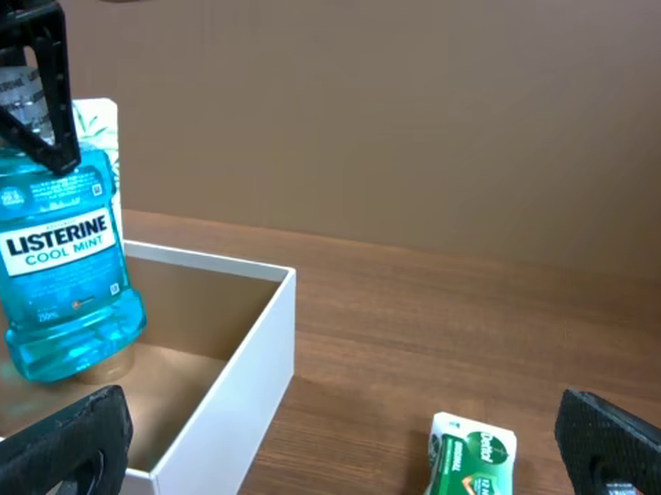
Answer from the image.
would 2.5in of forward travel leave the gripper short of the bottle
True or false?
true
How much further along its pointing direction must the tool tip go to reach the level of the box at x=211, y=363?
9.1in
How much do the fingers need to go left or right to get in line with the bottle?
left: 6.5in
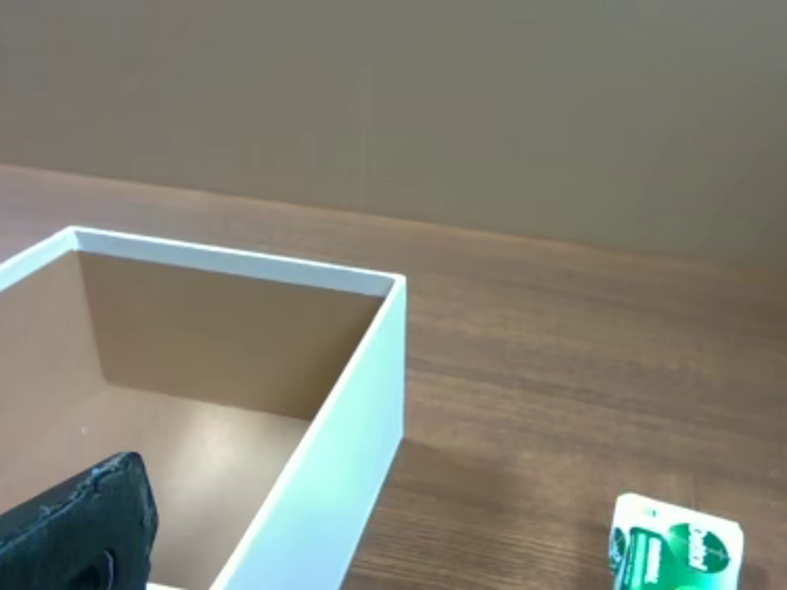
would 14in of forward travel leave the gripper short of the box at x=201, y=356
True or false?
false
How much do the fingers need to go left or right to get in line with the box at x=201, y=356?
left: 6.5in
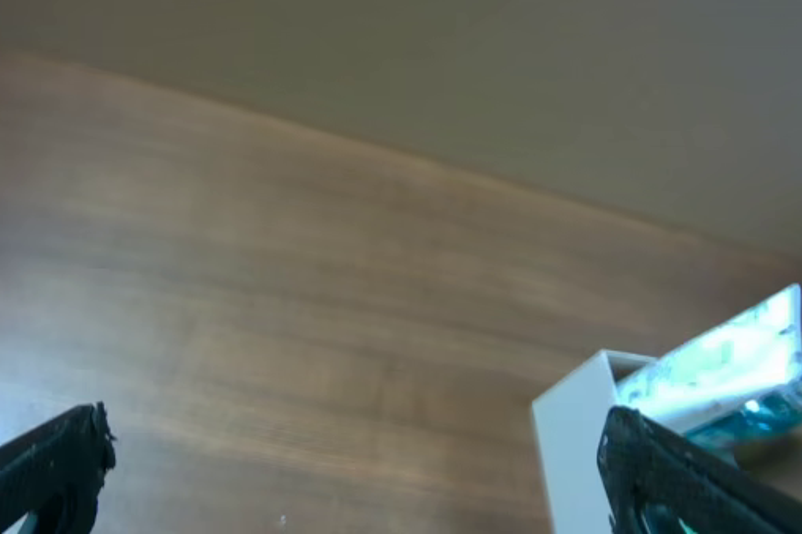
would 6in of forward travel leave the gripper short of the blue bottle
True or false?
true
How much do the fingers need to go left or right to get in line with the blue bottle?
right: 10.8in
